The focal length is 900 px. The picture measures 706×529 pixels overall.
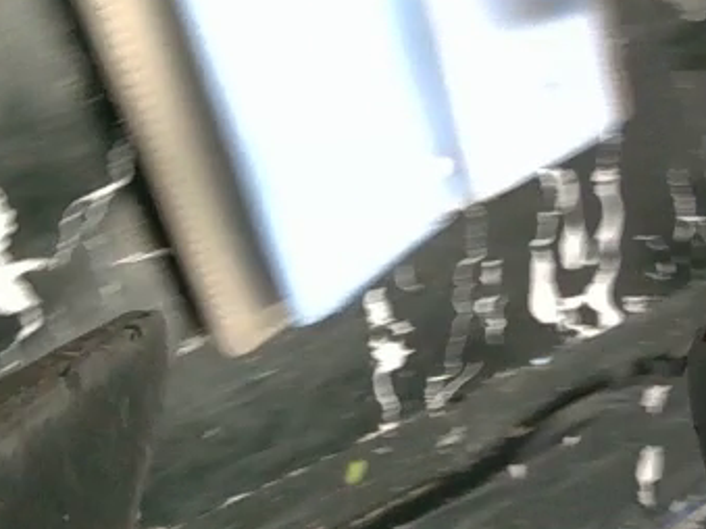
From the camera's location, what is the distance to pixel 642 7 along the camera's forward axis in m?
0.298

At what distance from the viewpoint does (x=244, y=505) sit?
25.5 centimetres

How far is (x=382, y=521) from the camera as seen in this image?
0.285 meters

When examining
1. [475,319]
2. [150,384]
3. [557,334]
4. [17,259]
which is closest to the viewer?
[150,384]

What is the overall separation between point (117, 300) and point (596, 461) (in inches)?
7.86

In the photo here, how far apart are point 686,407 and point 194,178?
0.243 m

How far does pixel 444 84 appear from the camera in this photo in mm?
245

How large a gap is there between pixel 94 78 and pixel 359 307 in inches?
3.78

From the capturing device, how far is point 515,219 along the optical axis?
28.5 centimetres

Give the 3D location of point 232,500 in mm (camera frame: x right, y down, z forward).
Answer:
(-32, 64, 250)

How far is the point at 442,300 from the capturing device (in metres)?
0.276

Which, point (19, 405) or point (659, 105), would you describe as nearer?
point (19, 405)

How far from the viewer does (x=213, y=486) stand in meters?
0.245

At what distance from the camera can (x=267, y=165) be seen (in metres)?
0.207

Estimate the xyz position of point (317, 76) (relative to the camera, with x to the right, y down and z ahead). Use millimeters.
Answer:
(-8, -45, 215)

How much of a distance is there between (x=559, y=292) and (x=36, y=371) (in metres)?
0.216

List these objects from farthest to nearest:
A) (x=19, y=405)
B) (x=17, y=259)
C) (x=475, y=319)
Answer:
(x=475, y=319) → (x=17, y=259) → (x=19, y=405)

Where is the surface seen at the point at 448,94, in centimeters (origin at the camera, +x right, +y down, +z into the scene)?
(2.7, -4.7, 24.6)

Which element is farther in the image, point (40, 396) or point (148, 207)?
point (148, 207)

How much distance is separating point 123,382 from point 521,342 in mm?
184

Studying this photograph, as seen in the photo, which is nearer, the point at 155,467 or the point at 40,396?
the point at 40,396

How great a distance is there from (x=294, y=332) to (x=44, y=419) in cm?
14.1

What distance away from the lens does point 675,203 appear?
0.328 m
